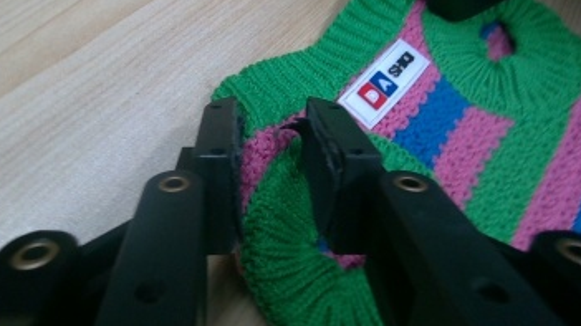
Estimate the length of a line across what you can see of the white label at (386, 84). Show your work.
Physical span ≈ 1.4 cm
Edge pixels: (369, 67), (399, 97)
Apparent span = √((399 − 369)² + (97 − 67)²) = 42 px
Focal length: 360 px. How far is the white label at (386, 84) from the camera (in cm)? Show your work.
Distance = focal length × physical span ÷ apparent span = 360 × 1.4 ÷ 42 = 12.0 cm
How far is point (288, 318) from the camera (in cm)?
8.2
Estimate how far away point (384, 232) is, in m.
0.068
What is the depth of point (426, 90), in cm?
11.8
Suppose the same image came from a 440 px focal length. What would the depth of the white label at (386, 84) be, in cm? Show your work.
Distance = focal length × physical span ÷ apparent span = 440 × 1.4 ÷ 42 = 14.7 cm
